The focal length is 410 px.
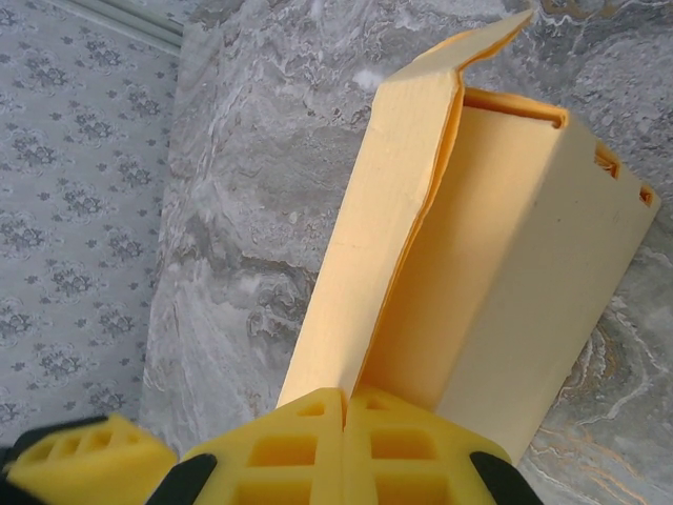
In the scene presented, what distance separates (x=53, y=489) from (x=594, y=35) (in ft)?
0.948

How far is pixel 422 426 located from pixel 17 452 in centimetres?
19.1

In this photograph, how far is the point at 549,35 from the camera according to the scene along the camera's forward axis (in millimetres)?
178

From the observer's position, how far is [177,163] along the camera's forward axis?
572mm

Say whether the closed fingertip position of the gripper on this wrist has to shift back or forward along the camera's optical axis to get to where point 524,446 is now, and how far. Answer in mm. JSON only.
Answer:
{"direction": "forward", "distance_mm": 64}

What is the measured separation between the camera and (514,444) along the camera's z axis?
146 mm

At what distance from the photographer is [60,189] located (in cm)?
58.0

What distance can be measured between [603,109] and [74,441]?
0.259m

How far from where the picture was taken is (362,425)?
2.86 inches

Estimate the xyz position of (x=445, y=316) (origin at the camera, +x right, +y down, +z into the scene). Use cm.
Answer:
(2.1, 1.2, 8.1)

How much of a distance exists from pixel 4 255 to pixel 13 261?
0.040 feet

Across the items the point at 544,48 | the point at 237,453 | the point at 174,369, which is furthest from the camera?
the point at 174,369

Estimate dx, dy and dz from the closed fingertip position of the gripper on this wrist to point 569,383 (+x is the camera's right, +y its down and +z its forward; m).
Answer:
(0.087, 0.015, 0.062)

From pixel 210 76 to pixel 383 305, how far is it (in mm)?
514

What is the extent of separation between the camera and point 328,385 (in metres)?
0.092

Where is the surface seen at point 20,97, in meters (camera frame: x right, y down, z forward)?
(-0.434, -0.213, 0.556)

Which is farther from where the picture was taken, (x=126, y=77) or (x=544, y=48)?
(x=126, y=77)

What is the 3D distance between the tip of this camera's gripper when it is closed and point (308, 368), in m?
0.014

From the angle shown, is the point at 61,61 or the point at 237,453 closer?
the point at 237,453

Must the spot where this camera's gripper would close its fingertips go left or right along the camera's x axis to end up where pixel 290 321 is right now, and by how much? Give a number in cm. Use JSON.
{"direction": "left", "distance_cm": 3.6}

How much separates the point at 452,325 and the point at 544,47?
0.521ft

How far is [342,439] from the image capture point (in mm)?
68

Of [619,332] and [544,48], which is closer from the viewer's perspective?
[619,332]

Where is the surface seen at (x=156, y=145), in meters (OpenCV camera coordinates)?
(-0.297, -0.175, 0.667)

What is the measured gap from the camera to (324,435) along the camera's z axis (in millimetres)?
70

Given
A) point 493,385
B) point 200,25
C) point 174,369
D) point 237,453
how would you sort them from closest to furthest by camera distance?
point 237,453 < point 493,385 < point 174,369 < point 200,25

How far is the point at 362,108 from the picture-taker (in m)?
0.272
